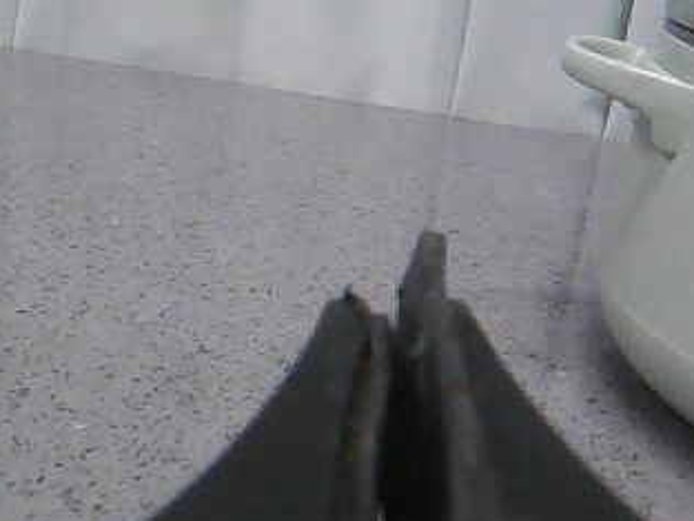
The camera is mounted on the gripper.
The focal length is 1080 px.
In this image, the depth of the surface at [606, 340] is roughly 17.4in.
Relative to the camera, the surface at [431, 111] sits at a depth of 31.2in.
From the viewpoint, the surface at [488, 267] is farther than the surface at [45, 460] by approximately 7.4in.
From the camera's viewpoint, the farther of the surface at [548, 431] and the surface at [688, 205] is the surface at [688, 205].
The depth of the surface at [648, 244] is 14.4in.
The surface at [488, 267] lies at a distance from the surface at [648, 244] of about 5.6in.
